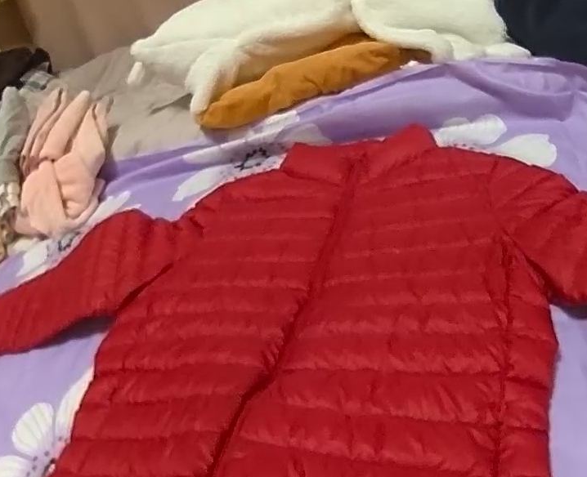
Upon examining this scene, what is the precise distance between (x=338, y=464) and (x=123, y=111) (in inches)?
28.47

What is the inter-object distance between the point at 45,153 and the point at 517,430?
0.769 metres

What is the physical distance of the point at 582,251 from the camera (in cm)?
24.5

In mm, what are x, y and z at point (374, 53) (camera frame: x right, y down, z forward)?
(82, -213, 543)

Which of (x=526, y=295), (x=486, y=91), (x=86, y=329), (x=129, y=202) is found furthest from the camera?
(x=129, y=202)

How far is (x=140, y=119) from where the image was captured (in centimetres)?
73.2

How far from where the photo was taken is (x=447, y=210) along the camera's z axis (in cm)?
33.0

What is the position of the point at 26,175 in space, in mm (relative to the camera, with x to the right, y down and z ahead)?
(-432, -122, 732)

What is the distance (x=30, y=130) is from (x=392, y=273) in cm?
70.6

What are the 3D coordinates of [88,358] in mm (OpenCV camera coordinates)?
(-172, 89, 385)

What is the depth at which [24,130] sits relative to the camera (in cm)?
74.4

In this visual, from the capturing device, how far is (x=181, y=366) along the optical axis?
29.3 cm

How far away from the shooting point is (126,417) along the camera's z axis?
271 millimetres

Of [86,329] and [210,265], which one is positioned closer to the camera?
[210,265]

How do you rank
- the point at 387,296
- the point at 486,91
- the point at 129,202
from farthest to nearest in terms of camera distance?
the point at 129,202 → the point at 486,91 → the point at 387,296

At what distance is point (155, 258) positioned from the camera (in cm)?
40.8

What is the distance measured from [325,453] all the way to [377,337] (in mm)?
70

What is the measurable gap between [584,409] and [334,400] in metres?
0.122

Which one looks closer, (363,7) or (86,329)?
(86,329)

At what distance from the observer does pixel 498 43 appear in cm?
50.3

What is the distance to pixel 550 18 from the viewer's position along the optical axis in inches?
19.43

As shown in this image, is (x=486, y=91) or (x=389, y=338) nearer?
(x=389, y=338)

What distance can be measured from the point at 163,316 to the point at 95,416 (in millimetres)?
86
